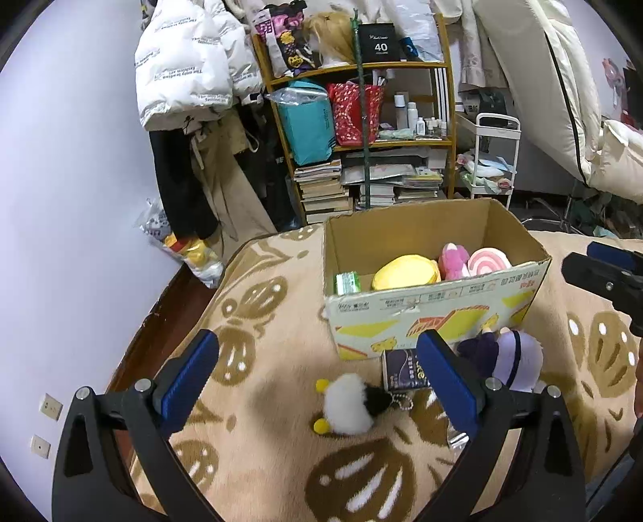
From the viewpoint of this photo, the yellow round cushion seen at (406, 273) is 292 mm away.
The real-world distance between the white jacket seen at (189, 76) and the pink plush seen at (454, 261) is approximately 725 mm.
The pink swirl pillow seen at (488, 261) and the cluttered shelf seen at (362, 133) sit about 758 mm from each other.
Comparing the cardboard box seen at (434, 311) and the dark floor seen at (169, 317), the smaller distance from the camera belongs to the cardboard box.
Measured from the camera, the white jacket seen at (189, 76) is 450 mm away.
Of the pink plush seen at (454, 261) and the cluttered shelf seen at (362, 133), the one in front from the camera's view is the pink plush.
